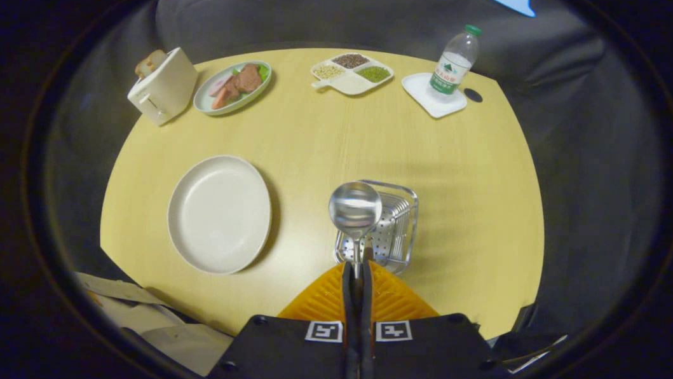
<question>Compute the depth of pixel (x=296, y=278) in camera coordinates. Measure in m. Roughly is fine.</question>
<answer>0.29 m</answer>
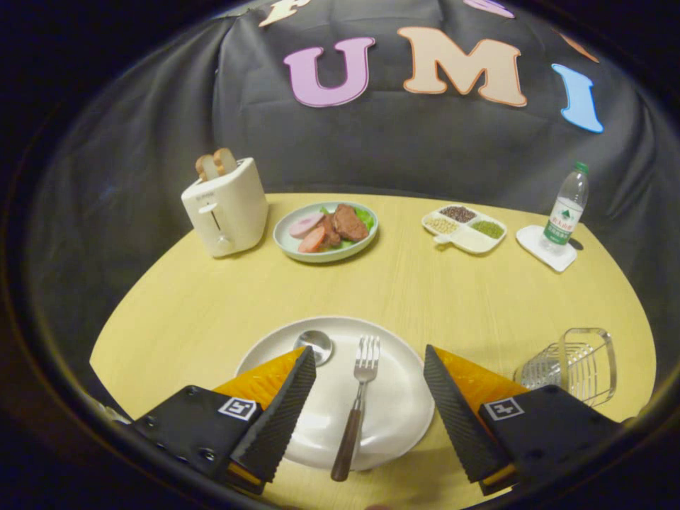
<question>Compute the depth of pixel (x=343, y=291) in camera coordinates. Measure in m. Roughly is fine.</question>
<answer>0.35 m</answer>
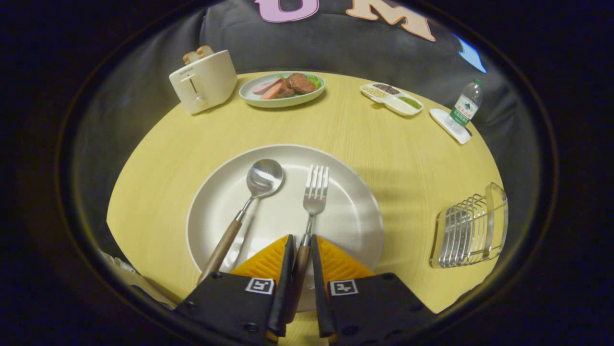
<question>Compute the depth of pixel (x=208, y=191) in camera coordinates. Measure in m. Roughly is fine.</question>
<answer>0.17 m</answer>
